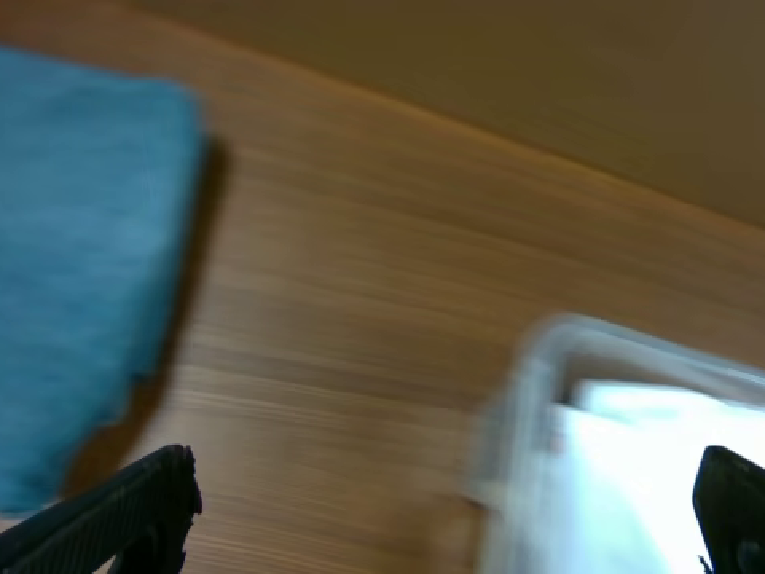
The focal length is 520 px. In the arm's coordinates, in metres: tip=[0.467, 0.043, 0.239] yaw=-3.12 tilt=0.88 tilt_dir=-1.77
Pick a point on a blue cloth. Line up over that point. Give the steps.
Blue cloth: pixel (70, 141)
Going straight down, the gripper lands at: (344, 492)
Offset right in the picture ≈ -0.179 m
Offset up in the picture ≈ 0.189 m
Picture right, in the arm's axes = (cos(yaw), sin(yaw)) = (cos(-3.12), sin(-3.12)) = (-1.000, -0.022)
Picture up, in the arm's axes = (-sin(yaw), cos(yaw)) = (0.022, -1.000)
Move = offset right · picture right + offset up · picture up = -0.179 · (-1.000, -0.022) + 0.189 · (0.022, -1.000) = (0.183, -0.185) m
Goal = tip + move = (0.467, 0.043) + (0.183, -0.185) = (0.650, -0.142) m
Distance to move = √(0.183² + (-0.185)²) = 0.260 m
Lined up before moving (within 0.02 m)? 0.260 ≥ 0.02, so no
